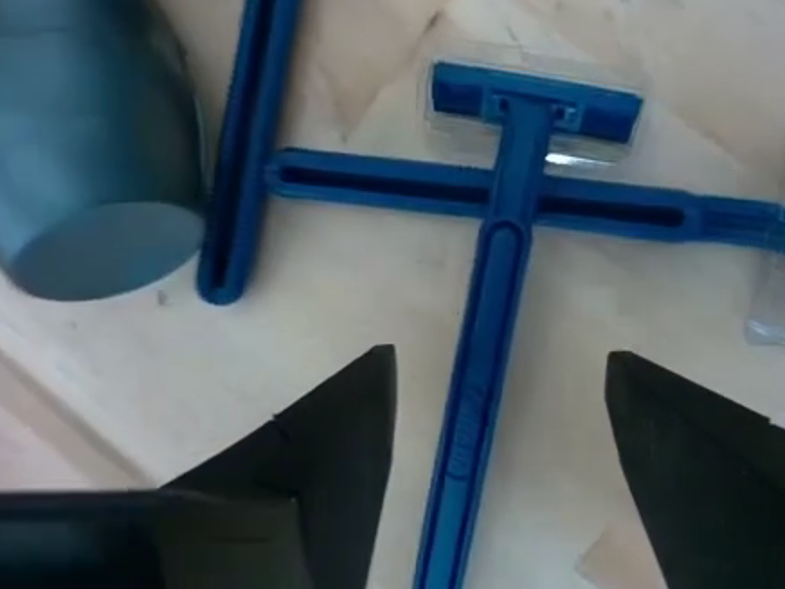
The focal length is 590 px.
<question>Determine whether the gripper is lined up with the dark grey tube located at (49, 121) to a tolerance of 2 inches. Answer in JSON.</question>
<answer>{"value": false}</answer>
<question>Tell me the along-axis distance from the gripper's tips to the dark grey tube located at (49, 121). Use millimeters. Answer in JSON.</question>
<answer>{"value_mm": 16}</answer>
